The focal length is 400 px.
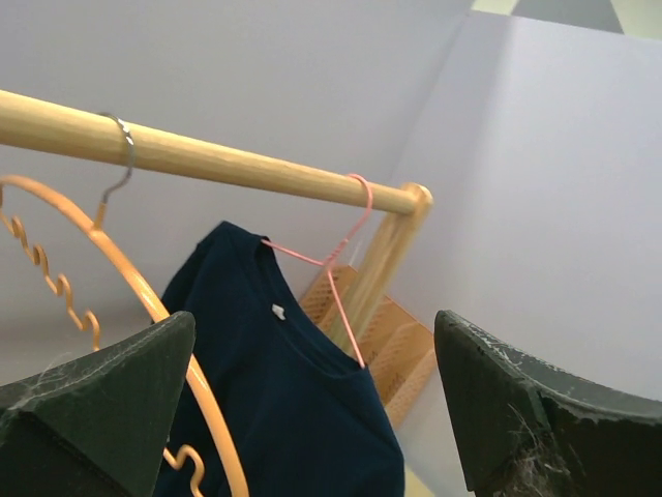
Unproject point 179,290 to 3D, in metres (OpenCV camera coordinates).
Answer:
(-0.240, 0.059, 0.615)

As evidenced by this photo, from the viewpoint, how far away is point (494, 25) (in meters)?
0.816

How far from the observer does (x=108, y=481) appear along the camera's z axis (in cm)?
9.0

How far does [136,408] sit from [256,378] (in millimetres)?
439

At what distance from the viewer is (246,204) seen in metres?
0.744

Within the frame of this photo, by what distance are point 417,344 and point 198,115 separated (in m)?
0.644

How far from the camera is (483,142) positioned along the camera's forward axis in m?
0.830

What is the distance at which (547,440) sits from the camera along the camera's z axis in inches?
2.79

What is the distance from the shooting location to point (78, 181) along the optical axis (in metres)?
0.534

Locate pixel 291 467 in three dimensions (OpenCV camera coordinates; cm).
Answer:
(-5.4, 25.8, 47.9)

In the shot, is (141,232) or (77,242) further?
(141,232)

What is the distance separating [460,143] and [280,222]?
0.420 m

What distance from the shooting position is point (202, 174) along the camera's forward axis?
11.26 inches

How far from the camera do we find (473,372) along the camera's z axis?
107 millimetres

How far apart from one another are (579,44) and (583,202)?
286 millimetres

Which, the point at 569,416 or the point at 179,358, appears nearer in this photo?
the point at 569,416

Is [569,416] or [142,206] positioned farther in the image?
[142,206]

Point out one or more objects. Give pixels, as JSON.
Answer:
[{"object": "bare orange hanger", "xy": [124, 274]}]
